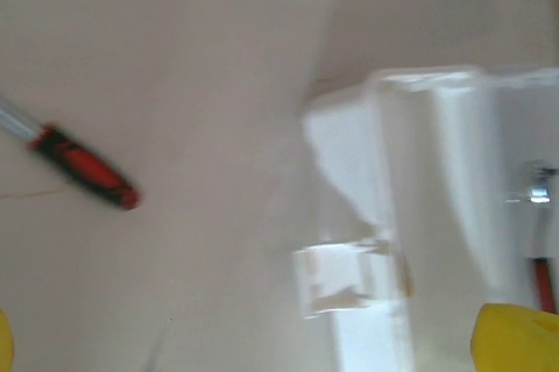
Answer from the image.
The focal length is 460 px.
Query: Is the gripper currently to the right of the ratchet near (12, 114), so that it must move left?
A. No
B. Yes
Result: B
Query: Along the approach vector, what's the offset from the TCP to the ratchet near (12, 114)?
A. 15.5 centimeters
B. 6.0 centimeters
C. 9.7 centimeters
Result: A
